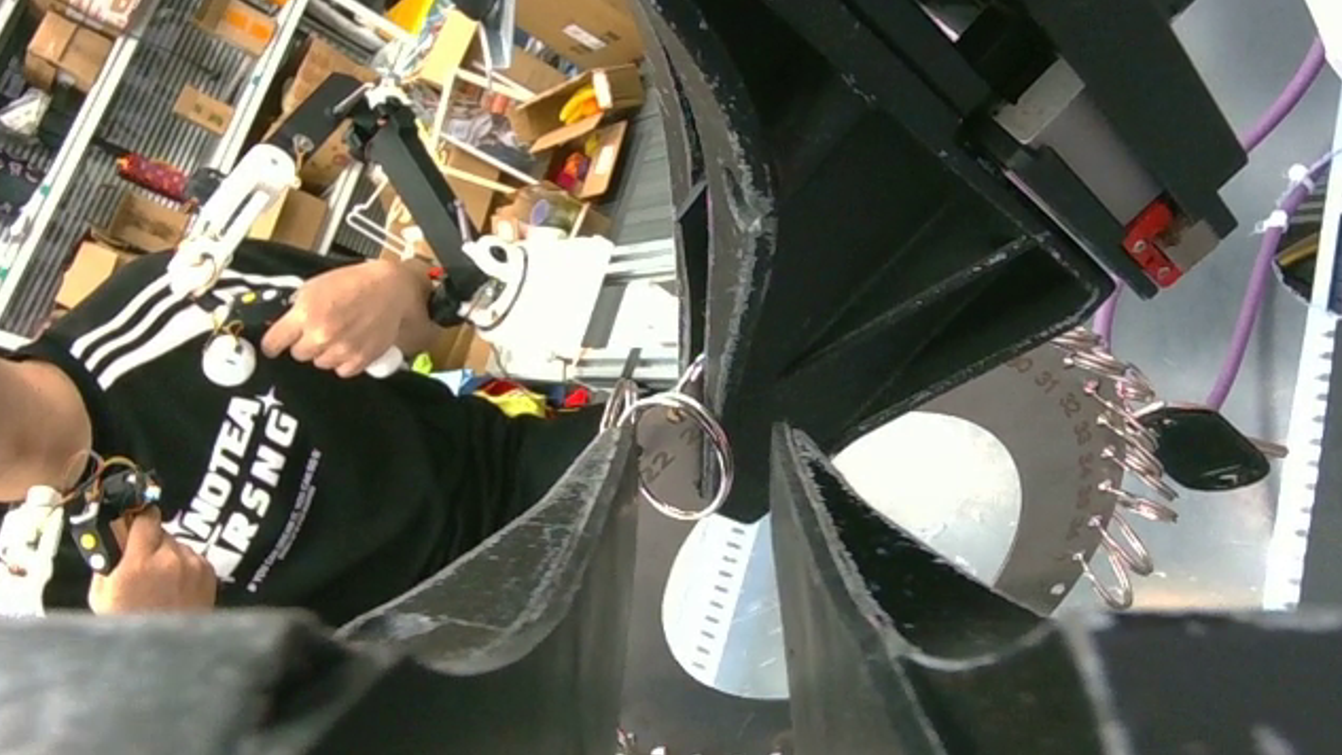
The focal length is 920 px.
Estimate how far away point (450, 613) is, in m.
0.076
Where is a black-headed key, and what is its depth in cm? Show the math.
Position in the image: (1215, 461)
Endpoints: (1183, 484), (1222, 413)
Size in pixels = √((1222 - 1183)² + (484 - 413)²) = 81 px
True size ≈ 1.9 cm
Distance = focal length × true size / size in pixels = 920 × 1.9 / 81 = 21.6 cm
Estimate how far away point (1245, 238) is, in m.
0.481
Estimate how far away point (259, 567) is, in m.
0.878
